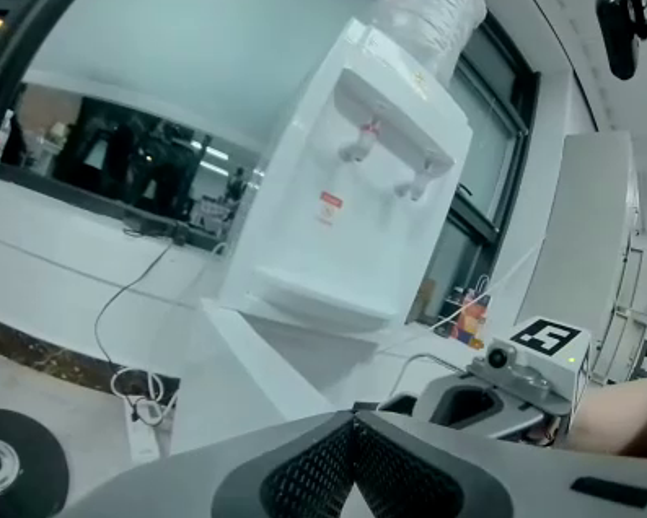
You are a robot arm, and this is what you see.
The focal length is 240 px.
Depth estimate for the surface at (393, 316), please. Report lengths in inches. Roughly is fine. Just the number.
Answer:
15
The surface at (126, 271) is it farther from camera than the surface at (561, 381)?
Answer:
Yes
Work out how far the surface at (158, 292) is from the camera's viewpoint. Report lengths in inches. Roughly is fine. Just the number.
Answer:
20
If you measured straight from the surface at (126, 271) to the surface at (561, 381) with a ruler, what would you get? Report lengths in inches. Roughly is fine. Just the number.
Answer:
28
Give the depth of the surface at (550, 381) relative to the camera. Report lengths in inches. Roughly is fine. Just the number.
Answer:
5
